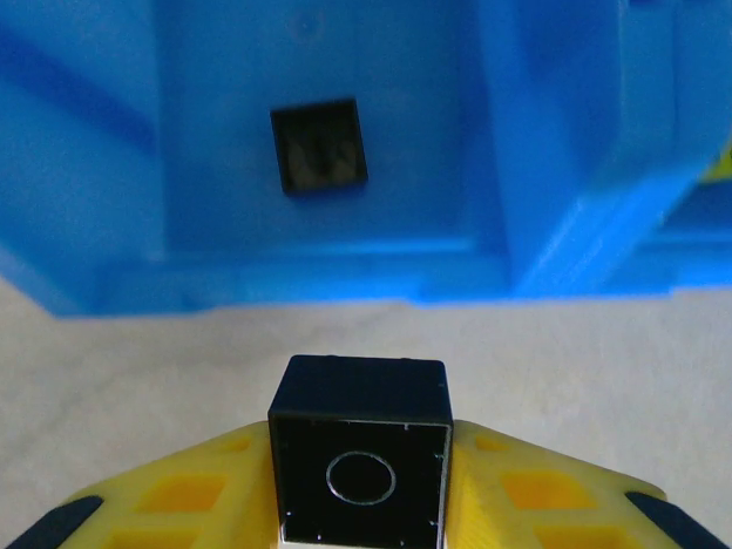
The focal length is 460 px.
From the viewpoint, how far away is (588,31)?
0.096 m

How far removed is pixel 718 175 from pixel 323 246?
0.521 ft

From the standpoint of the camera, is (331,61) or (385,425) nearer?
(385,425)

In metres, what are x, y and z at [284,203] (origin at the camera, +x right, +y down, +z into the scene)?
(-0.034, -0.029, 0.190)

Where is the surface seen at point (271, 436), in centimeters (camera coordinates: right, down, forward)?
(-1.6, 2.8, 7.9)

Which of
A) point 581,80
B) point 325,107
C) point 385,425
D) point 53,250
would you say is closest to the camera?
point 385,425

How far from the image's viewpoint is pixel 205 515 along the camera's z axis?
59 mm

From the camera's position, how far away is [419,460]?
0.258 ft

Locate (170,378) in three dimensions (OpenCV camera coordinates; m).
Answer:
(-0.083, 0.044, 0.194)

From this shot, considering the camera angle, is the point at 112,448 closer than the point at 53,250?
No

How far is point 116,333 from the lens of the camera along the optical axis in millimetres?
192

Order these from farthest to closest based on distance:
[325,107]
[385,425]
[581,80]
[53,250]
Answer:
[325,107]
[53,250]
[581,80]
[385,425]

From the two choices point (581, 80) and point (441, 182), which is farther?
point (441, 182)

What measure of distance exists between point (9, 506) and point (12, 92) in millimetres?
177

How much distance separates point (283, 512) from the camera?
8.4cm

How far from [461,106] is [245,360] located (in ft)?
0.458

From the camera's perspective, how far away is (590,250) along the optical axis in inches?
4.73

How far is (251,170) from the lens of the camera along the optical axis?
0.189m

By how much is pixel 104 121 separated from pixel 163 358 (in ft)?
0.318

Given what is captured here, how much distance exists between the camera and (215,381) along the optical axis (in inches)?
7.68

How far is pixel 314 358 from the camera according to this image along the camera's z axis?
9.5cm

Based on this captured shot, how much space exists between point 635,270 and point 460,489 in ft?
0.337

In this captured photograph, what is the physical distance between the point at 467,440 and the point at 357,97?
15.2 cm
